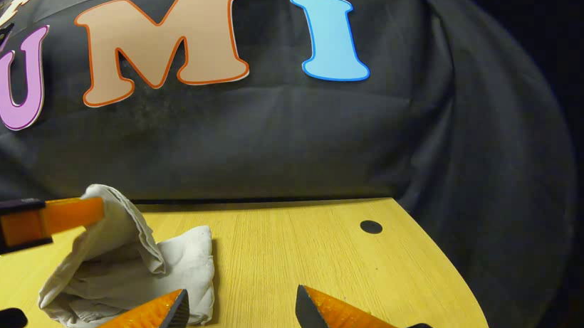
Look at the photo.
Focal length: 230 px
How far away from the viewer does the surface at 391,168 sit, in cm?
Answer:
59.3 cm
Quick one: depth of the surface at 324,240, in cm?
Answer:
44.0 cm
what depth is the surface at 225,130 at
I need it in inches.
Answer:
18.0 in
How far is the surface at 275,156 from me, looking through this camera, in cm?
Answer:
50.4 cm
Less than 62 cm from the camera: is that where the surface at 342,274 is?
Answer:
yes
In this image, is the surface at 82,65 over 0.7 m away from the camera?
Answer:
no
